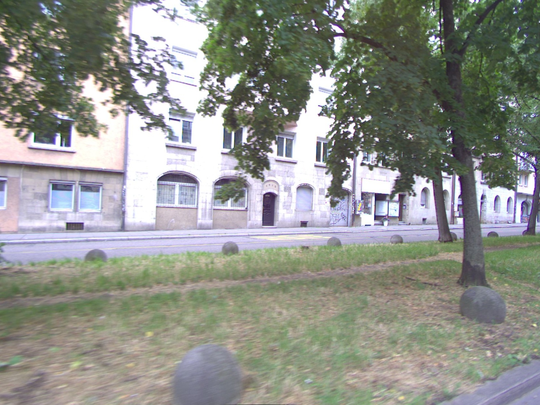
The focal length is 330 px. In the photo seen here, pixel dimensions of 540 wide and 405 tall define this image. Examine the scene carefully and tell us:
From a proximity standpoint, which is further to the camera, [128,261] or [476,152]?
[128,261]

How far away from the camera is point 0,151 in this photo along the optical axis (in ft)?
45.9

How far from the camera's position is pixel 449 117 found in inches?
238

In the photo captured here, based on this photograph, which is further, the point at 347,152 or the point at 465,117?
the point at 347,152

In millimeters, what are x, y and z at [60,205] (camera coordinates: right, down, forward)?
(-9813, 119, 15368)

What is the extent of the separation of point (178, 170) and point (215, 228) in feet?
12.4

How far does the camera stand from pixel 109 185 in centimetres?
1622

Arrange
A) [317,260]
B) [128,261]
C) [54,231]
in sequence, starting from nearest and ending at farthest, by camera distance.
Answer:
[128,261] < [317,260] < [54,231]

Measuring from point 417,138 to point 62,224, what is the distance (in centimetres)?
1579

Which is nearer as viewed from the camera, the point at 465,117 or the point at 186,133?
the point at 465,117

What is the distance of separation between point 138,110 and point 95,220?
1339 cm

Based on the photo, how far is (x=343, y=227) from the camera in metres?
22.1

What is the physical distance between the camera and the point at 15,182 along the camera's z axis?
14.3 metres

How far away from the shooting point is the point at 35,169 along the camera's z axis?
1463cm

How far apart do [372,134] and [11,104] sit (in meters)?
6.52

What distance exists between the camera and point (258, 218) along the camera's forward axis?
20.8 meters

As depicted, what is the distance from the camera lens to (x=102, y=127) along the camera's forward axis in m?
6.05

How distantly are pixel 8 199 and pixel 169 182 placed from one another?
714 centimetres

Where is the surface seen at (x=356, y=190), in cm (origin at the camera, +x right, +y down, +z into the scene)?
(656, -85, 2536)

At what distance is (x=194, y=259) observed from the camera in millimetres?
7705

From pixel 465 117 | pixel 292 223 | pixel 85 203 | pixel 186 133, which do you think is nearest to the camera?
pixel 465 117

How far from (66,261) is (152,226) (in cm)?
1012

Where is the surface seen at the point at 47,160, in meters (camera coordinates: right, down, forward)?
(-10.13, -1.84, 14.93)
